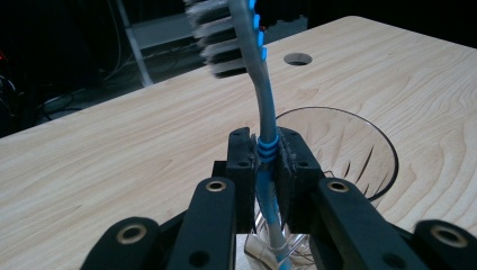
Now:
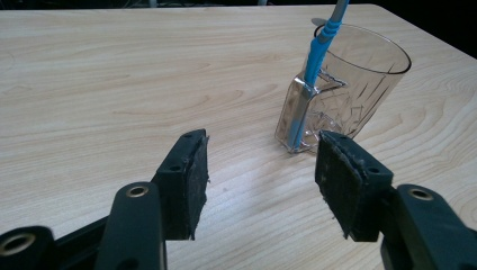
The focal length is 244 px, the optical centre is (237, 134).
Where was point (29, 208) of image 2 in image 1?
out of view
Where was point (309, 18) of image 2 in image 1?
[282, 57]
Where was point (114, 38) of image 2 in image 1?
[67, 155]
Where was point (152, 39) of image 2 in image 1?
[108, 144]
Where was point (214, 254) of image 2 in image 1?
out of view
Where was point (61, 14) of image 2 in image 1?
[13, 139]
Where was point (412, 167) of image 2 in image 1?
hidden
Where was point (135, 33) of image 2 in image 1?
[90, 140]
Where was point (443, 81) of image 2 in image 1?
[454, 96]
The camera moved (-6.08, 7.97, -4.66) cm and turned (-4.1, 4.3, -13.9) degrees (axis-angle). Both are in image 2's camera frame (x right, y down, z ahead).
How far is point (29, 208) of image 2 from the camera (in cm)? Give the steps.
Match in image 1: out of view, so can't triangulate
Estimated depth ≈ 16.6 cm
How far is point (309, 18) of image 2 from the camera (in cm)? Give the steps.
Match in image 1: (282, 57)
Lens distortion: small
Without the rotation = (282, 57) rotated by (4.1, -4.3, 13.9) degrees = (284, 50)
Disparity in y = 50 - 18 = 32 px
Pixels from centre = 50 - 134 = -84 px
Depth = (focal length · move down - pixels from centre · move ahead) / disparity = (244 · 7.97 - (-84) · (-4.66)) / 32 = (1944.68 - 391.44) / 32 = 1553.24 / 32 = 48.5 cm
